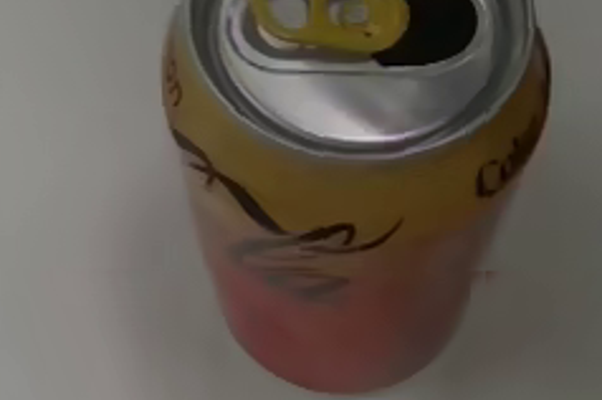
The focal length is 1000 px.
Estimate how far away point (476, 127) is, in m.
0.15
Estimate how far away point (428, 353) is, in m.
0.23
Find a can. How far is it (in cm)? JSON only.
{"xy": [347, 117], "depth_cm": 14.7}
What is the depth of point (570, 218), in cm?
27.0
